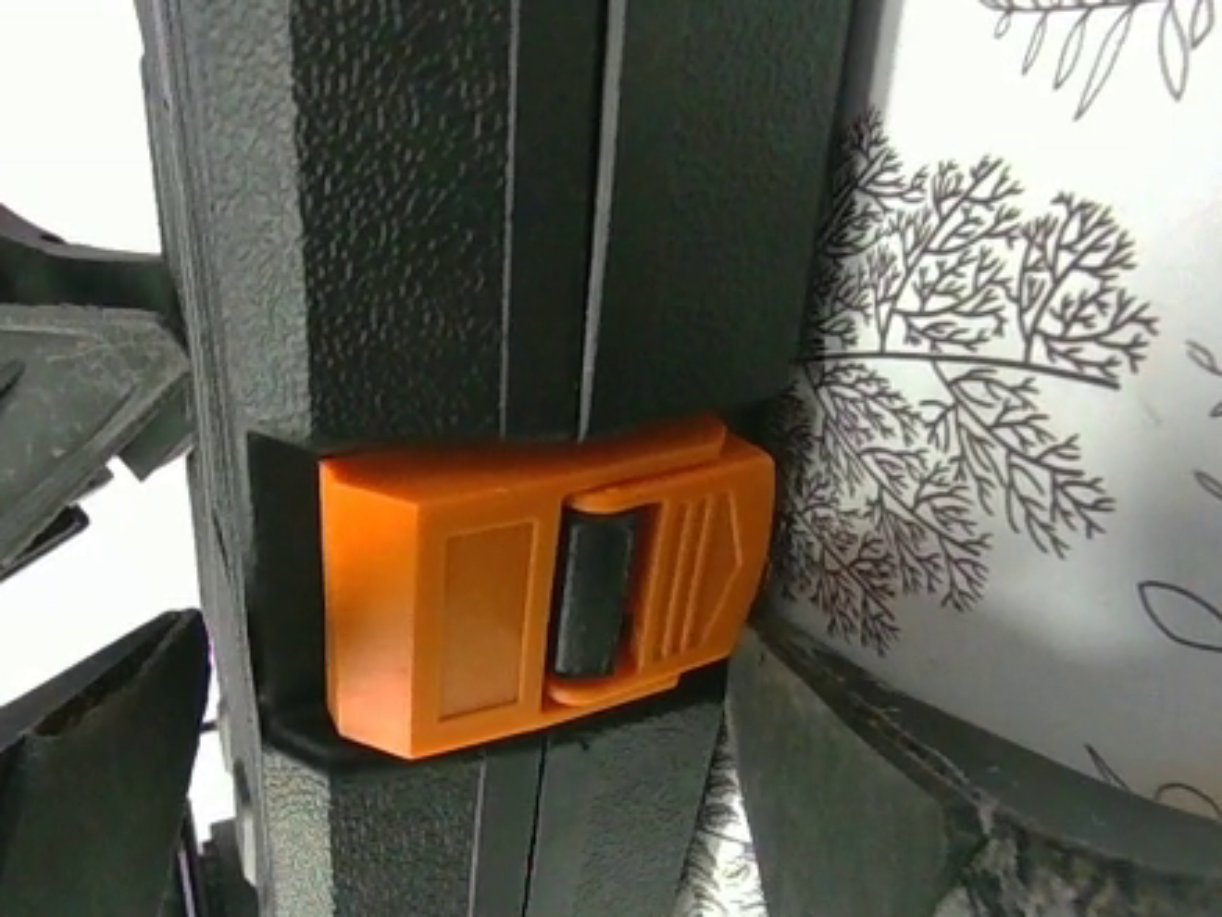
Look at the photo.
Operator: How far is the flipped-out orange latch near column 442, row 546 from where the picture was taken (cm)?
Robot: 11.5 centimetres, roughly.
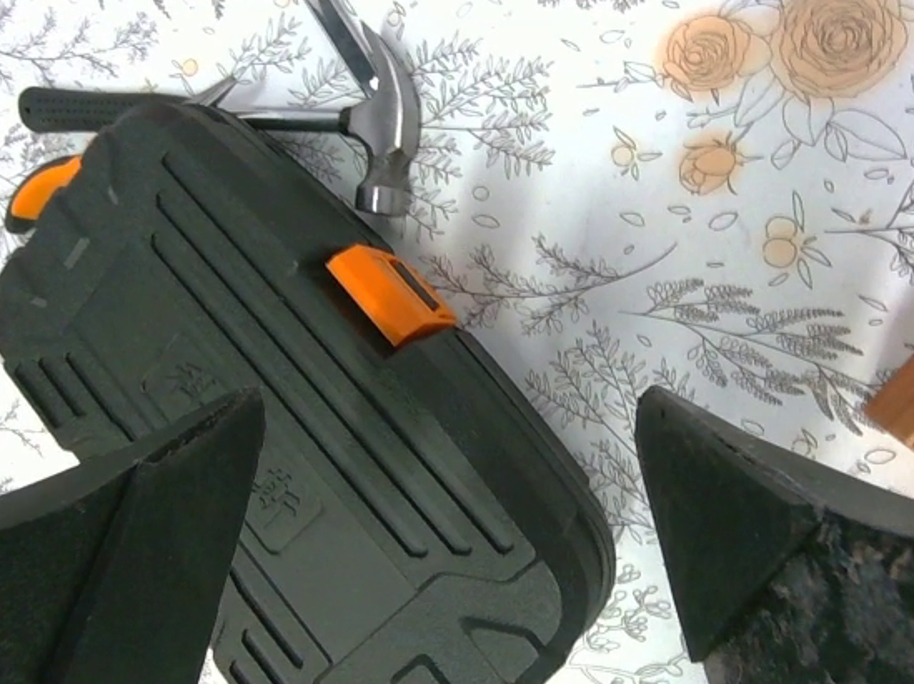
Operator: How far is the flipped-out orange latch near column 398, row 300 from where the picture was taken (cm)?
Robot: 21.1 centimetres, roughly.
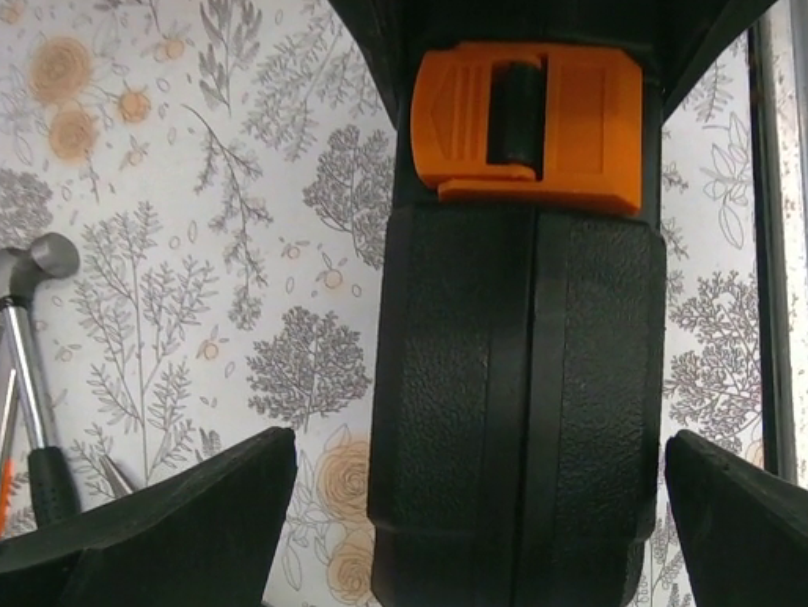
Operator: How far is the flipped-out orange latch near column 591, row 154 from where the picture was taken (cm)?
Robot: 13.8 centimetres, roughly.
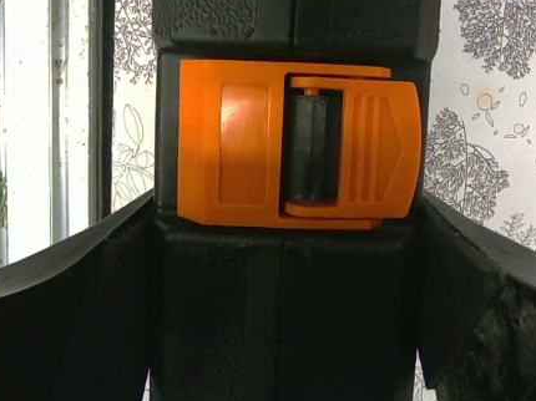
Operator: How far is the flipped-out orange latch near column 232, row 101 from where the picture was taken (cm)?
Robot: 10.5 centimetres, roughly.
